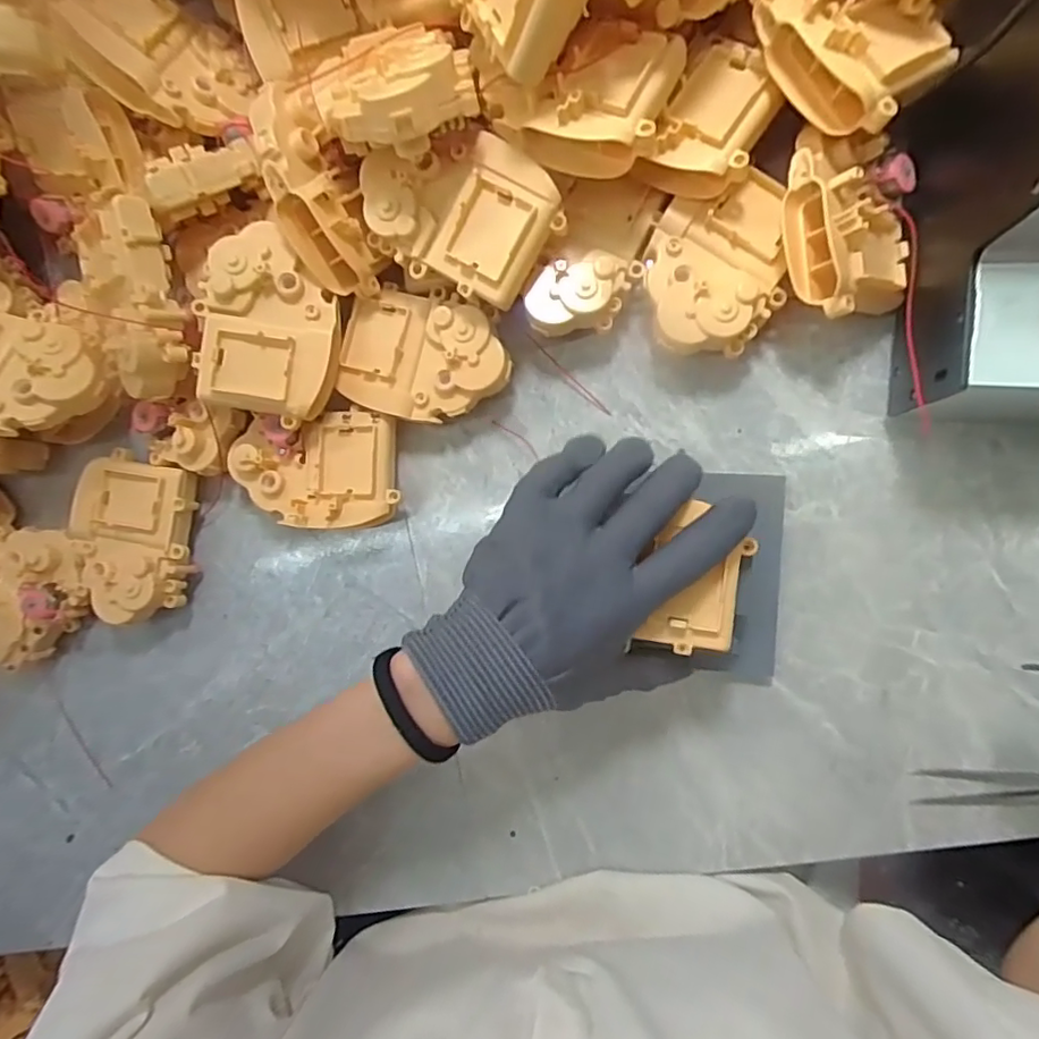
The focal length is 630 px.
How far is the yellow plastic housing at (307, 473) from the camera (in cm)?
37.5
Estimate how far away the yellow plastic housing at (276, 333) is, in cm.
34.6
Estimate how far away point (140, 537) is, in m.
0.381
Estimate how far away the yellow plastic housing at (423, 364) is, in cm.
36.3
